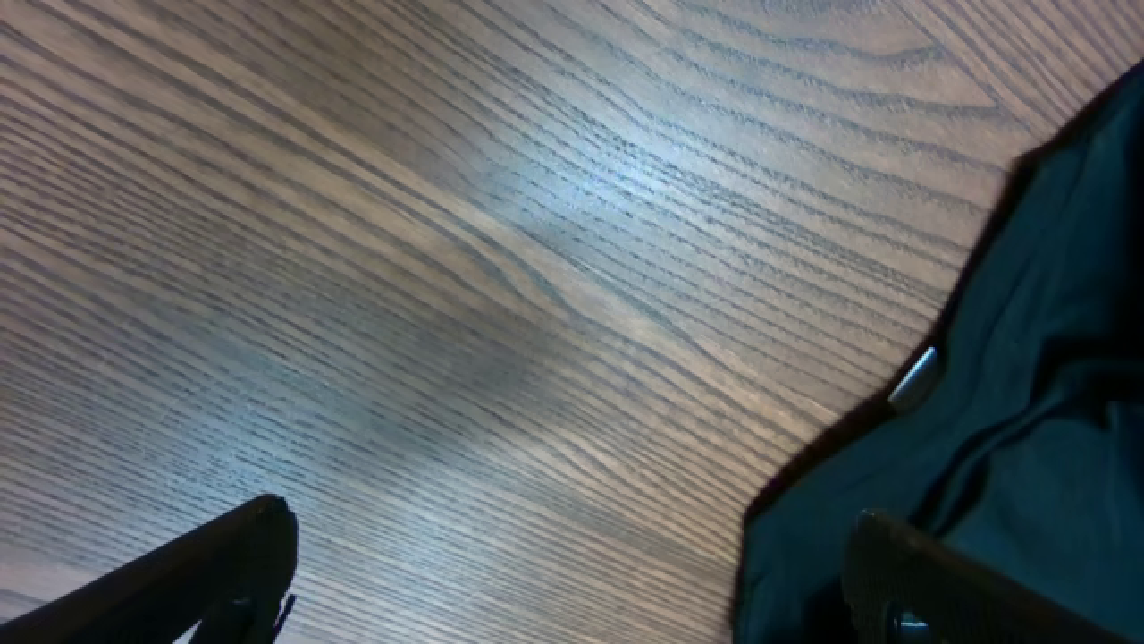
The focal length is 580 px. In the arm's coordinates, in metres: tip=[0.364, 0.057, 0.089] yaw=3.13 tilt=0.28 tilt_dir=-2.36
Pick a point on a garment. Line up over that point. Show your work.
Garment: at (1007, 466)
Where the gripper would land: (512, 351)
Offset right in the picture ≈ 0.205 m
Offset up in the picture ≈ -0.060 m
Picture right, in the arm's axes = (cos(yaw), sin(yaw)) = (cos(3.13), sin(3.13)) = (-1.000, 0.012)
Picture up, in the arm's axes = (-sin(yaw), cos(yaw)) = (-0.012, -1.000)
Move = offset right × picture right + offset up × picture up = 0.205 × (-1.000, 0.012) + (-0.060) × (-0.012, -1.000) = (-0.204, 0.062) m
Goal = tip + move = (0.364, 0.057) + (-0.204, 0.062) = (0.160, 0.119) m
Distance to move = √((-0.204)² + 0.062²) = 0.213 m
Already lined up (within 0.02 m)? 0.213 ≥ 0.02, so no
